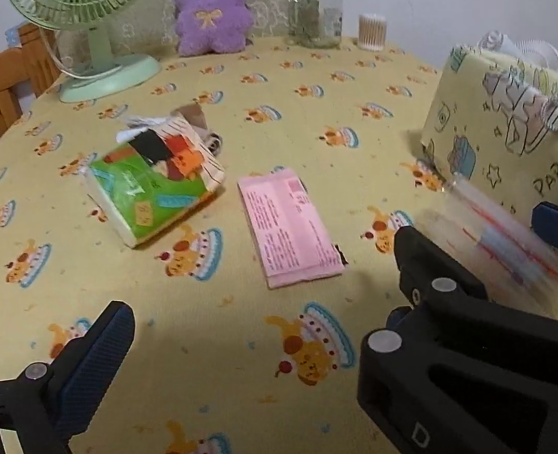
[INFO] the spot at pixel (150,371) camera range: 12.4 cm
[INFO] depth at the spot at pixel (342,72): 41.2 cm
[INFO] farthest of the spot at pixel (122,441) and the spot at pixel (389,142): the spot at pixel (389,142)
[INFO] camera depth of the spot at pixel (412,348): 6.2 cm
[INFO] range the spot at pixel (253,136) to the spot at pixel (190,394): 21.2 cm
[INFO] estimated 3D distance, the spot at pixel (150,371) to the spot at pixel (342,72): 43.0 cm
